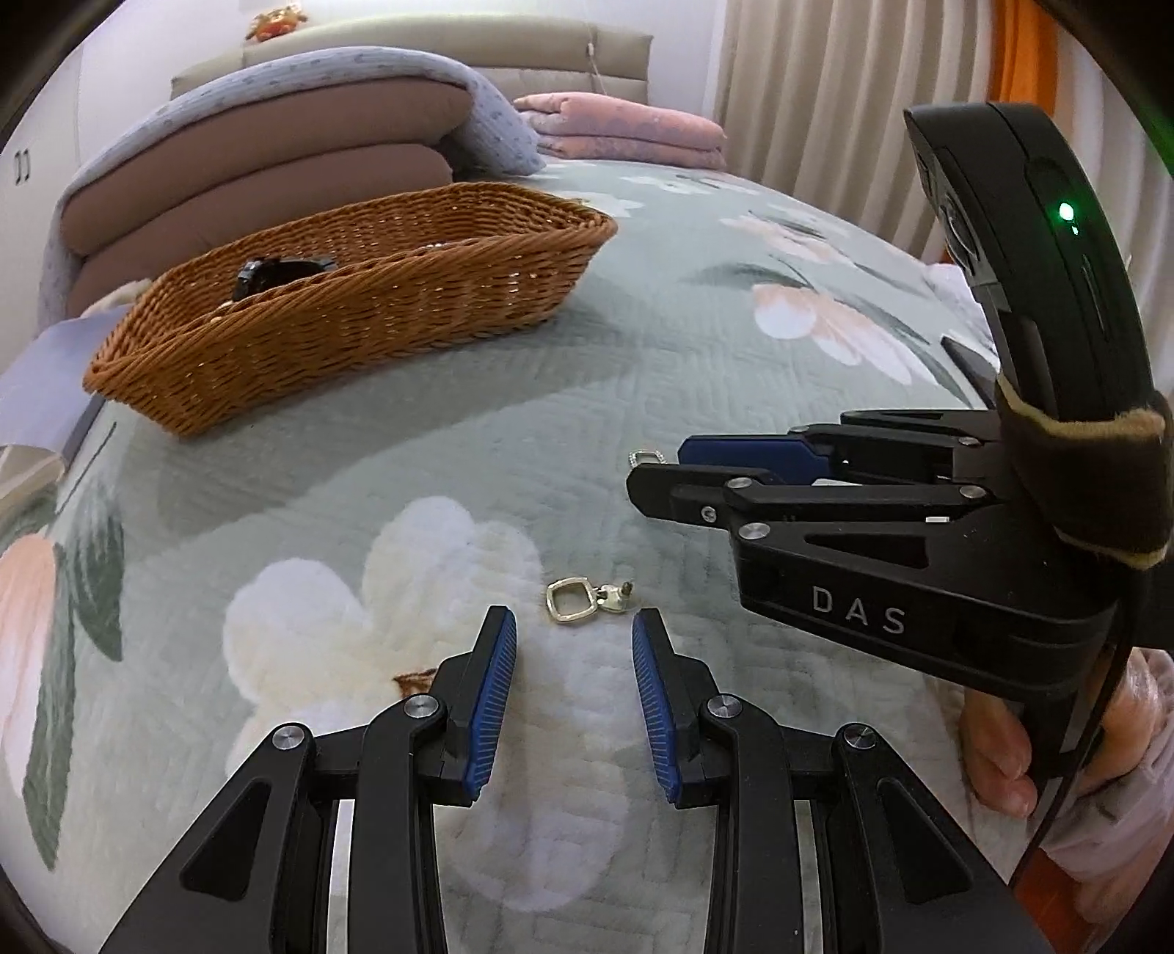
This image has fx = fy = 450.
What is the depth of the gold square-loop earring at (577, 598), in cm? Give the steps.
True size ≈ 2.6 cm
Edge pixels: (546, 605), (632, 588)
Apparent size = √((632 - 546)² + (605 - 588)²) = 88 px
Distance = focal length × true size / apparent size = 450 × 2.6 / 88 = 13.3 cm
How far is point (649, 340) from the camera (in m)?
0.241
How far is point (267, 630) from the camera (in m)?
0.113
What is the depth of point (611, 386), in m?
0.207
